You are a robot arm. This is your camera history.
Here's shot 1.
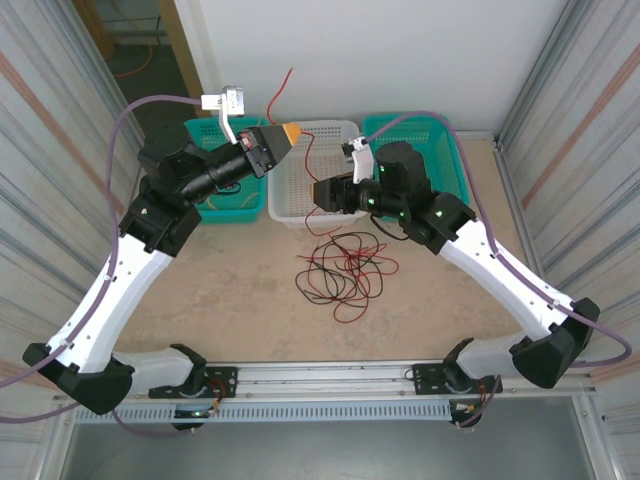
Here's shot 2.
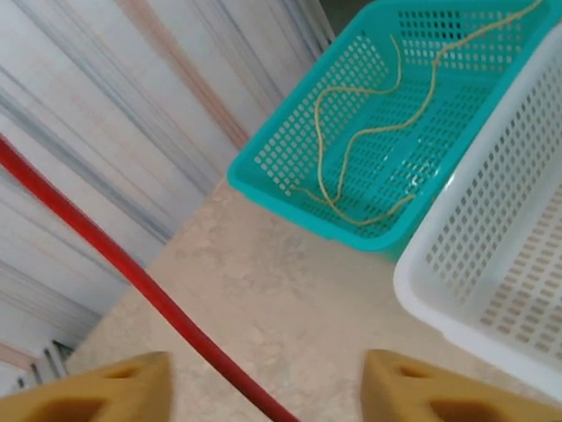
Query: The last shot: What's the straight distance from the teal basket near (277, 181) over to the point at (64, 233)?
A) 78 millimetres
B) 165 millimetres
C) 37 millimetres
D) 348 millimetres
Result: D)
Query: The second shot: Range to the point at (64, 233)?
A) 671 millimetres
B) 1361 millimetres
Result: A)
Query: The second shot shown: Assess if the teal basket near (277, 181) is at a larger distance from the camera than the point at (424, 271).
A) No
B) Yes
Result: B)
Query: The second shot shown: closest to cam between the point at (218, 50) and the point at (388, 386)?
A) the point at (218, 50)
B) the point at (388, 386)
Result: B)
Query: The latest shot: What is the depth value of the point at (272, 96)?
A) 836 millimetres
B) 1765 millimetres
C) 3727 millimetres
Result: A)
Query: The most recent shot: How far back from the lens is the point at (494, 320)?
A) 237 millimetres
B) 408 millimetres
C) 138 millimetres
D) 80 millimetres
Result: B)
